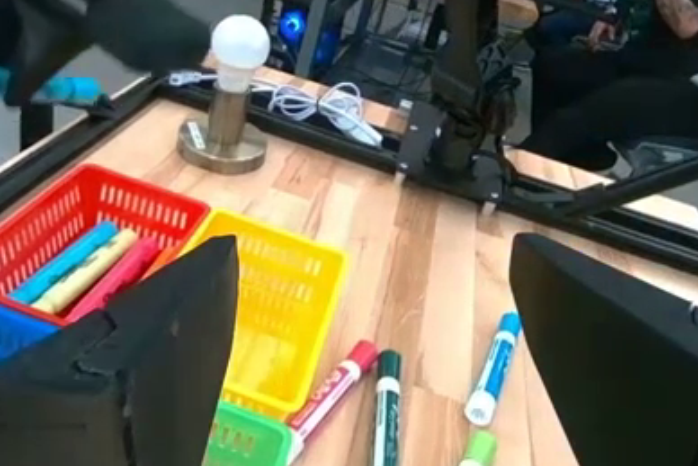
gripper to the yellow basket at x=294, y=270 move?? left right up down fwd back
[inches]

1.5 left, 7.2 down, 12.2 forward

